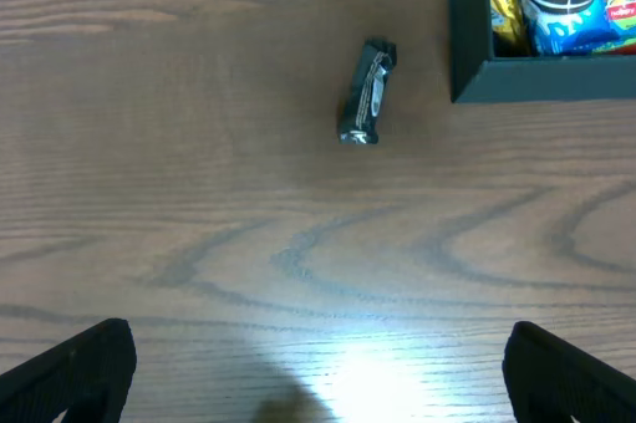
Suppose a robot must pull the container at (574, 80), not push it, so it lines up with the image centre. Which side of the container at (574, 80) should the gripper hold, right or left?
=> Left.
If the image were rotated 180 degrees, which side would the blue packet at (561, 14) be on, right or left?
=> Left.
